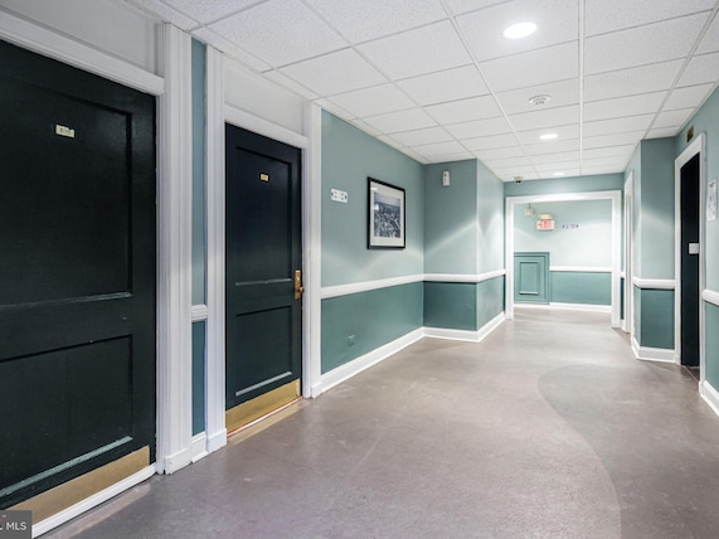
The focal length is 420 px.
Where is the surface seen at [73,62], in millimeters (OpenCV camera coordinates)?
(-1367, -989, 1982)

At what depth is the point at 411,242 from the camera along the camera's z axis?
6.03 metres

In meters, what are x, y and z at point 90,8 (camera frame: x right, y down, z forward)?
(-1.34, -1.30, 2.07)

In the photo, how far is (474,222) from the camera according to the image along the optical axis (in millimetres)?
6176

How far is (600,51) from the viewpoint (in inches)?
110

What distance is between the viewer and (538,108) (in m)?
3.92

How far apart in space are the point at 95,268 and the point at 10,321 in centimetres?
44

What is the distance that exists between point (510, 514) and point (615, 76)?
3088mm

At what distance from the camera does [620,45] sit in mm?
2735

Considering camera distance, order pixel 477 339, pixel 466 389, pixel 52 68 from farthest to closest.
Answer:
pixel 477 339, pixel 466 389, pixel 52 68

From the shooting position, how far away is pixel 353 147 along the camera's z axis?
14.6 feet

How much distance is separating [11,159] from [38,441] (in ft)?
4.14

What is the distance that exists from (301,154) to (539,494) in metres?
2.95

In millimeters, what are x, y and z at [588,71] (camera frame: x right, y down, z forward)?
(1655, -1435, 3112)

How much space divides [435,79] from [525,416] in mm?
2706

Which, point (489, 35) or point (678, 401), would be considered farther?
point (678, 401)

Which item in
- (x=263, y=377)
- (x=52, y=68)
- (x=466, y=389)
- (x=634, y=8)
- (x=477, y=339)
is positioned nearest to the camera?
(x=52, y=68)

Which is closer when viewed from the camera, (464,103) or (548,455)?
(548,455)

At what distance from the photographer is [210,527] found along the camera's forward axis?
1969mm

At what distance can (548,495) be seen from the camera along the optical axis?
2.27 meters

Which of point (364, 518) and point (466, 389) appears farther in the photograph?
point (466, 389)

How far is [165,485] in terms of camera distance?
7.61ft

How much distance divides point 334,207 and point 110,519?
9.65 feet
